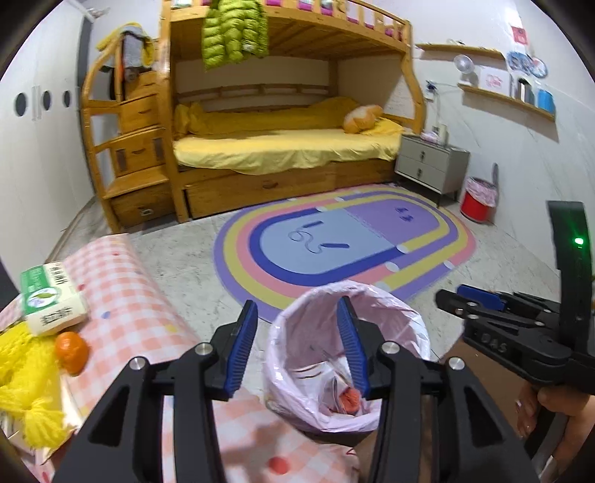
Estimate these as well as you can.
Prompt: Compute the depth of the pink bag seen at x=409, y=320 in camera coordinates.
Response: Around 1.2 feet.

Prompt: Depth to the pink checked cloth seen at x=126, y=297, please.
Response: Maybe 0.7 feet.

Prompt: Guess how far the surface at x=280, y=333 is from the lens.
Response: About 1.1 feet from the camera.

